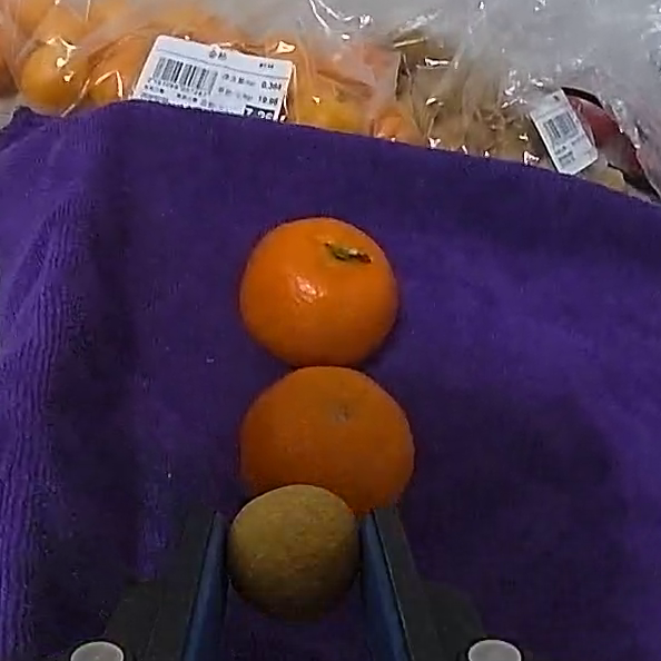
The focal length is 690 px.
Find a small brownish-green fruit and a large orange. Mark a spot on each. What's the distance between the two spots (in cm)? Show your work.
Small brownish-green fruit: at (293, 538), depth ≈ 10.9 cm
Large orange: at (331, 427), depth ≈ 14.5 cm
Gap in the image plane ≈ 1.6 cm
Depth gap = 14.5 - 10.9 = 3.6 cm
Straight-line distance = √(gap in the image plane² + depth gap²) = √(1.6² + 3.6²) = 3.9 cm
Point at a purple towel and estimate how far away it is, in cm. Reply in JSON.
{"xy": [578, 342], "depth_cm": 23.2}
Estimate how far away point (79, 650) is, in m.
0.078
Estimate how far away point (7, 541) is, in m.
0.108
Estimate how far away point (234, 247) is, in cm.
20.7
